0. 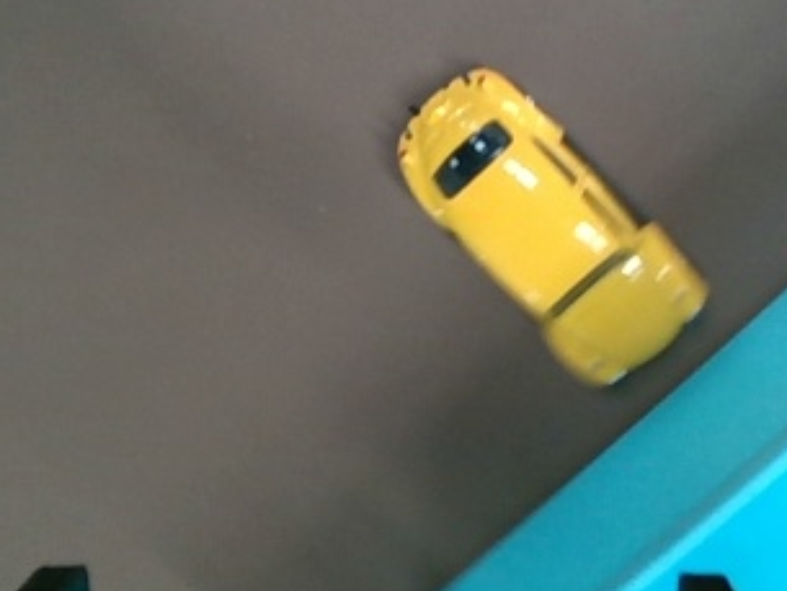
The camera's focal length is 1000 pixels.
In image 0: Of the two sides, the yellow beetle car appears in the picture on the right.
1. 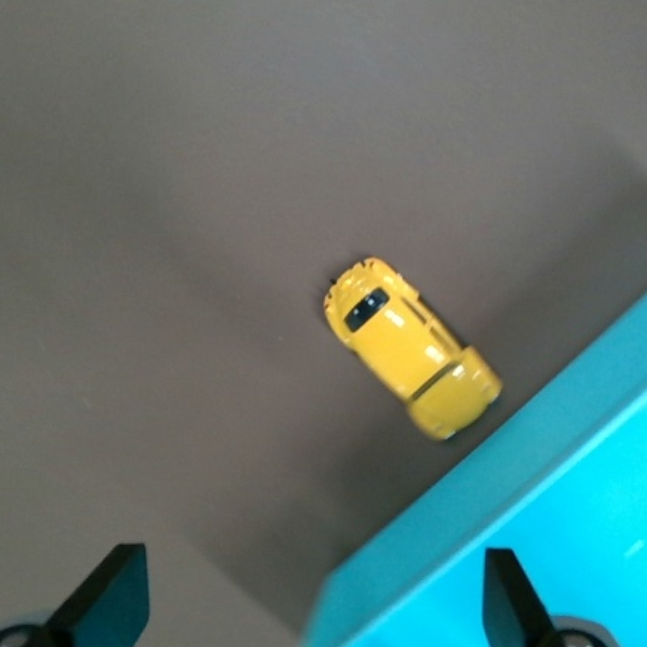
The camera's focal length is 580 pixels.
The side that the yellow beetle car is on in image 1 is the right.
